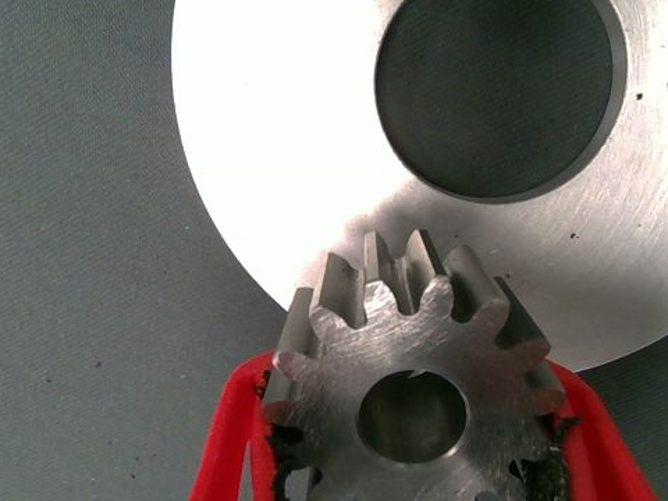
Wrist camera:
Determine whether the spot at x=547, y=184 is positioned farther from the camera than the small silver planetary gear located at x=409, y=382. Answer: yes
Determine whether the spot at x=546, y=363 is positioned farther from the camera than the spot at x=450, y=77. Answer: no
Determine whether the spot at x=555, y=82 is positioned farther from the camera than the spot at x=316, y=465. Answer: yes
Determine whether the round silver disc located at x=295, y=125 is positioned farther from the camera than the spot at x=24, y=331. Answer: no
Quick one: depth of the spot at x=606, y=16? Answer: around 10.7 centimetres
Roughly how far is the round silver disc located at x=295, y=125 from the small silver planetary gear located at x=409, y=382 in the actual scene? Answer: around 6.0 centimetres
